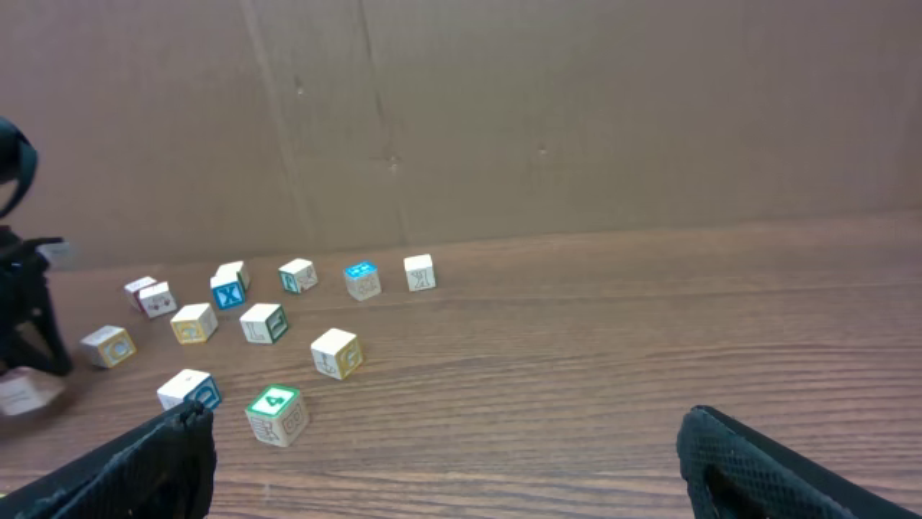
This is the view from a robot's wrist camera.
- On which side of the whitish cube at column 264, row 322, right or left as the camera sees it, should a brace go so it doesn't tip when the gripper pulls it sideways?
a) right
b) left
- a
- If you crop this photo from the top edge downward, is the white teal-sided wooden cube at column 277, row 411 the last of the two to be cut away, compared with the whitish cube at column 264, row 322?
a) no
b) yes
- b
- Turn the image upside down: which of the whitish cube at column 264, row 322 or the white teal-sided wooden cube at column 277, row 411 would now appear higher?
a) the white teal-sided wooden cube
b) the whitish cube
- a
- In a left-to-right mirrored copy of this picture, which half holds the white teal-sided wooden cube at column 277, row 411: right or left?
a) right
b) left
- a
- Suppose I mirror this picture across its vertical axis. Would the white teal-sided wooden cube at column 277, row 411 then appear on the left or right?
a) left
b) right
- b
